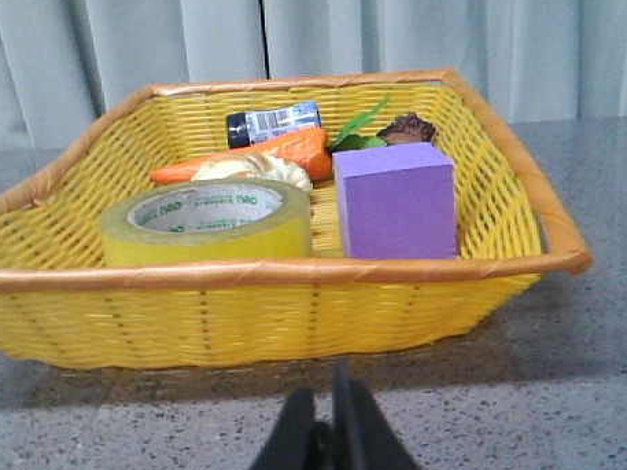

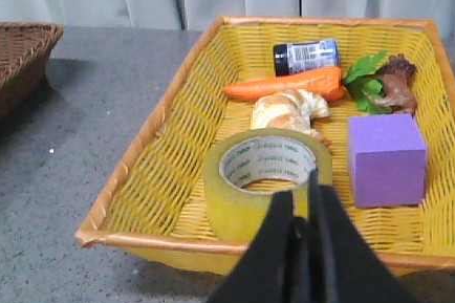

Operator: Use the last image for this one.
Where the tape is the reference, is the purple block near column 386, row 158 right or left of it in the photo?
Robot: right
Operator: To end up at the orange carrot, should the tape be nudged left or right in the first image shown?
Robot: right
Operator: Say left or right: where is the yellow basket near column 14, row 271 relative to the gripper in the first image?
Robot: left
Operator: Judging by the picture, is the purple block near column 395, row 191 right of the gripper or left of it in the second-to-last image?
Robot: right
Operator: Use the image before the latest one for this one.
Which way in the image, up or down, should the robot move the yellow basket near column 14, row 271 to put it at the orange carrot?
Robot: up
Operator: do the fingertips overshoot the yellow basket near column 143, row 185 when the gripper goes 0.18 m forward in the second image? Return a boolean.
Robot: false
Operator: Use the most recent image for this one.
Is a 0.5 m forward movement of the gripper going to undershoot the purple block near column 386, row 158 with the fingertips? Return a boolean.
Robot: false
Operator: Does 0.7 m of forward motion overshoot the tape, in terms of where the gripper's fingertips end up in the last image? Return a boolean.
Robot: true
